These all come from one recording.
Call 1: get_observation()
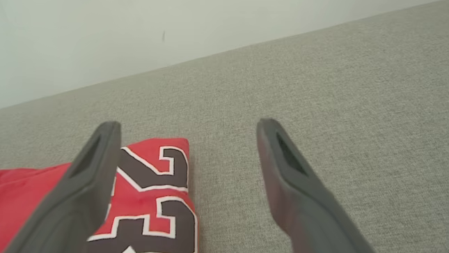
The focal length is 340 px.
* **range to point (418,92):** 0.276 metres.
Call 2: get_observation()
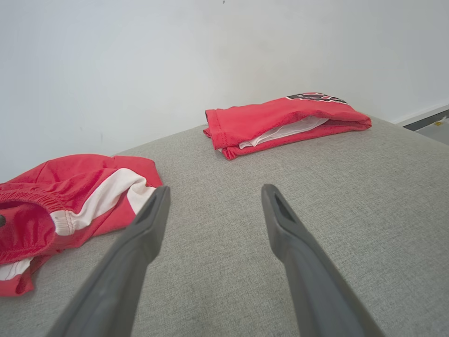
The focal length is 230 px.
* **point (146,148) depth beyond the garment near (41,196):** 0.208 metres.
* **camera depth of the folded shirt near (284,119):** 0.299 metres.
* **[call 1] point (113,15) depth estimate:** 0.595 metres.
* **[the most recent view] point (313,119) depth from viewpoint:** 0.311 metres.
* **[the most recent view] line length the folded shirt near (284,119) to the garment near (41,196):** 0.285 metres.
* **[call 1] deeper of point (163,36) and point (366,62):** Point (163,36).
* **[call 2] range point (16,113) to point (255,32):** 0.591 metres.
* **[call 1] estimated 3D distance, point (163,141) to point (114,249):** 0.091 metres.
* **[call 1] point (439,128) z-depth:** 0.240 metres.
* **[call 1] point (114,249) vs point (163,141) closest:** Point (114,249).
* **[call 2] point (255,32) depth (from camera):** 0.570 metres.
